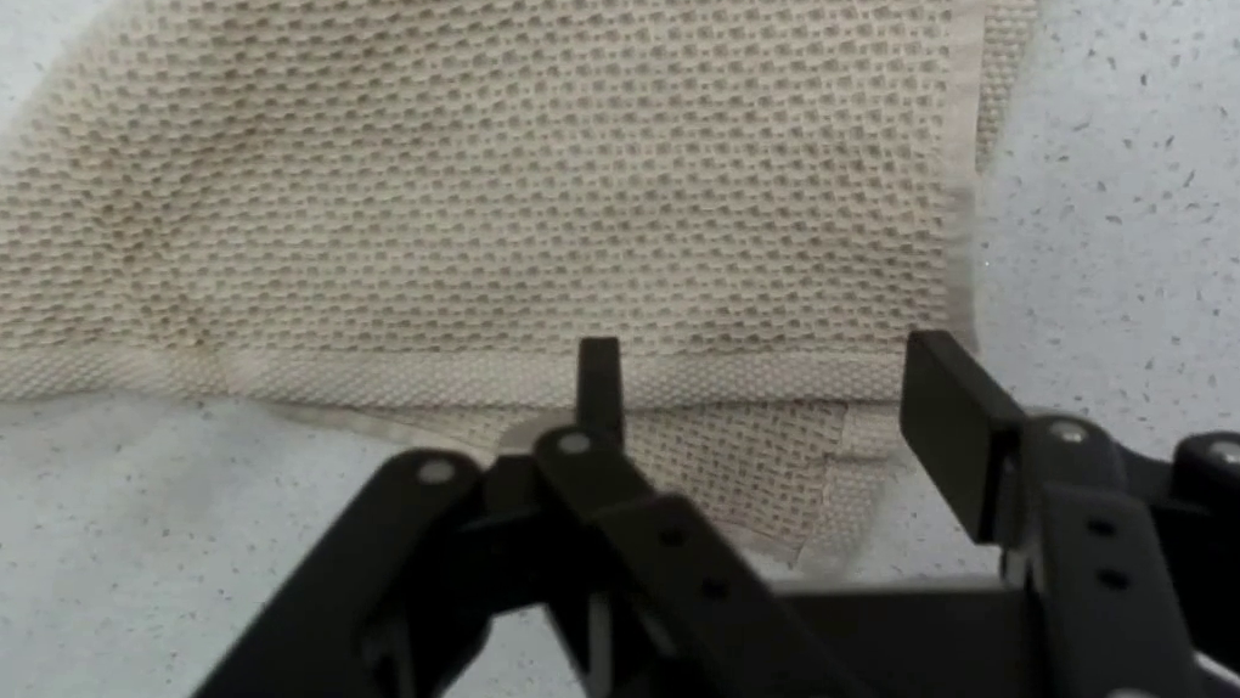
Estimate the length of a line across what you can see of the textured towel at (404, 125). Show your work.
Real size ≈ 23.4 cm
Edges: (53, 68), (967, 218)
Size in pixels = √((967 - 53)² + (218 - 68)²) = 926 px
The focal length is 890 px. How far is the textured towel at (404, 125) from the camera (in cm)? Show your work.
Depth = focal length × real size / size in pixels = 890 × 23.4 / 926 = 22.5 cm
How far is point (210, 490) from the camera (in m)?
0.29
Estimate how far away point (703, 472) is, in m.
0.27
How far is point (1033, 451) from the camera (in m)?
0.12
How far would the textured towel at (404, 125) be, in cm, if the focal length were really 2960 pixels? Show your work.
Depth = focal length × real size / size in pixels = 2960 × 23.4 / 926 = 74.8 cm
